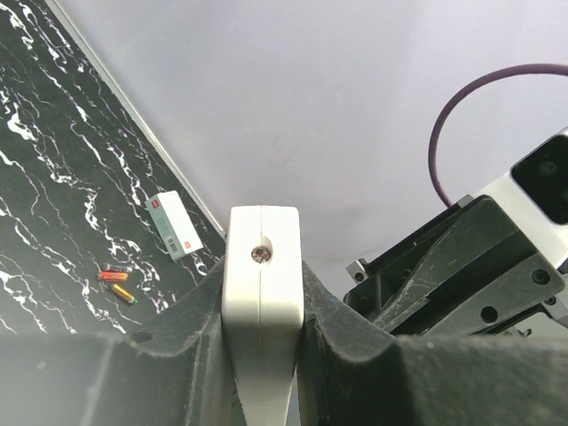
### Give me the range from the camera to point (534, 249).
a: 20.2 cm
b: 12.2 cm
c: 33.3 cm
a

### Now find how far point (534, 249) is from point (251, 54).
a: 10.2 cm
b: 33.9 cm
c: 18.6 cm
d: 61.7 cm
d

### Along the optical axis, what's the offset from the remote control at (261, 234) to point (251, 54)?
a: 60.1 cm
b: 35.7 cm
a

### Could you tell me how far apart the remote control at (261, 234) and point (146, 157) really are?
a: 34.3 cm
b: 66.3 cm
b

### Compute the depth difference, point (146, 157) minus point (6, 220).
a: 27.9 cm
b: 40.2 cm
a

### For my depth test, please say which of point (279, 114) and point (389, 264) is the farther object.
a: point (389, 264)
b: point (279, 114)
b

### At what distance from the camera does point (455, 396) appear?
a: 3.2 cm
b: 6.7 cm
a

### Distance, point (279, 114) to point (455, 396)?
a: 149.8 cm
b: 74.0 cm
b

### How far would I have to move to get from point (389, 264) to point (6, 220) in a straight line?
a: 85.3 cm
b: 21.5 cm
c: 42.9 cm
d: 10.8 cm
c

